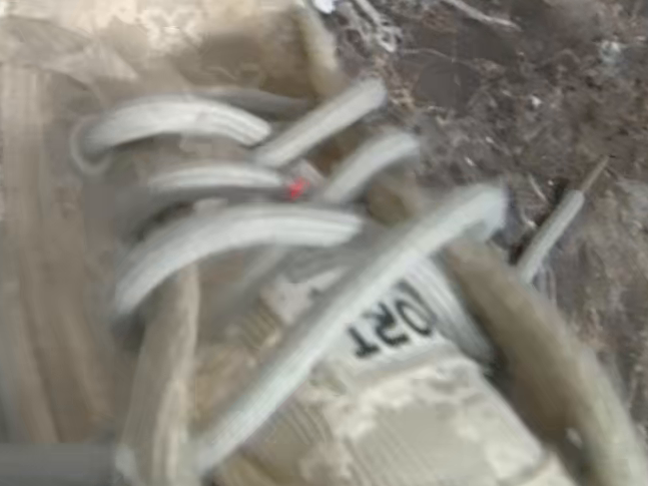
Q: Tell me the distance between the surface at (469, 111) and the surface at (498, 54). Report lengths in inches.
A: 1.2 in
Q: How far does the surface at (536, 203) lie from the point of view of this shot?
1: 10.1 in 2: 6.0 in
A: 1
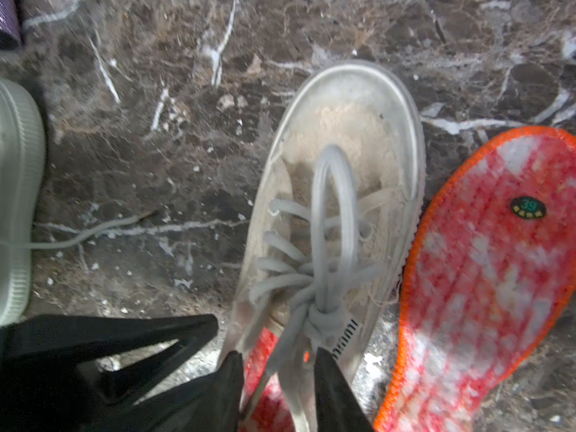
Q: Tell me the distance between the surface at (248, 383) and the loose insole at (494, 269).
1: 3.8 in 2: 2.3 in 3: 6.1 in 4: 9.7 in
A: 3
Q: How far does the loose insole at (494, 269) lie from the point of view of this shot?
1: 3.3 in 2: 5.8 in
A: 2
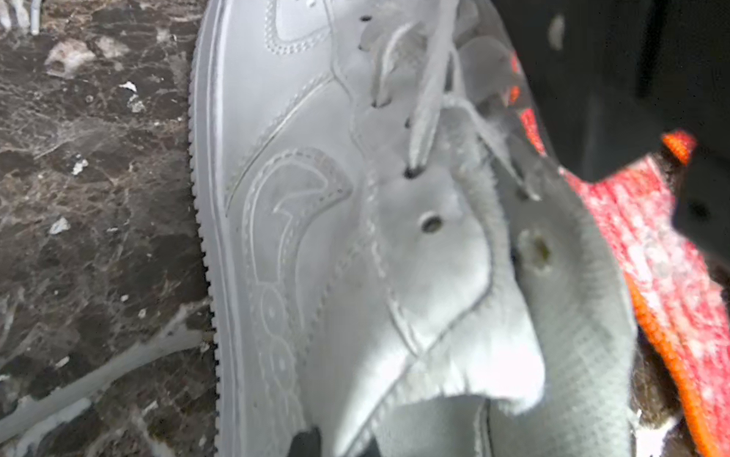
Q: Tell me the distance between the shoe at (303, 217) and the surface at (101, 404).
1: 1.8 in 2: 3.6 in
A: 2
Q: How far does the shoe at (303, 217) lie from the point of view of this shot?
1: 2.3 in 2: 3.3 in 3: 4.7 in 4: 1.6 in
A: 3
